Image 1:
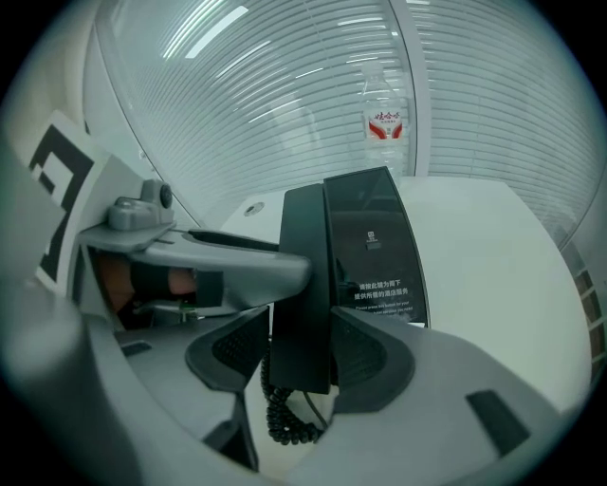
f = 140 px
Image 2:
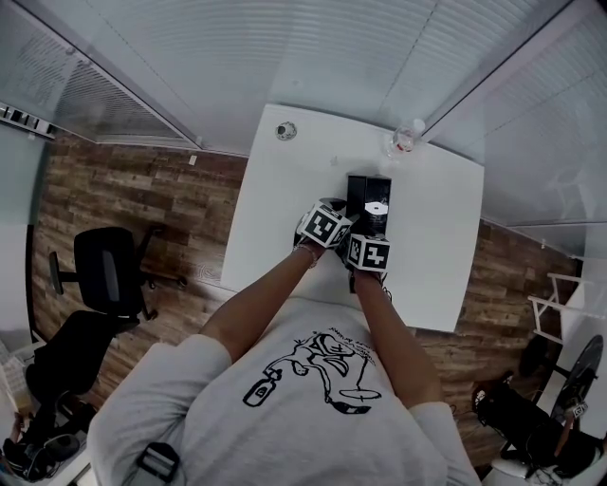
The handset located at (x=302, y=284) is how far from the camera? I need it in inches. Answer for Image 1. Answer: 3.8
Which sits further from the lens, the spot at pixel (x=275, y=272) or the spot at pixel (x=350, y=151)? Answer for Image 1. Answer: spot at pixel (x=350, y=151)
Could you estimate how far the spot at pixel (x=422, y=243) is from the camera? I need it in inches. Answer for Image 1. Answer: 7.0
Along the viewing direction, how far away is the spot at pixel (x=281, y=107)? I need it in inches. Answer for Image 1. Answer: 11.0
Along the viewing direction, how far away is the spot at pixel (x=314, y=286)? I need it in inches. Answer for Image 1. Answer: 4.2
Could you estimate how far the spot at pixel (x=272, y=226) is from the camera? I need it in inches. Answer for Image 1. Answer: 12.3
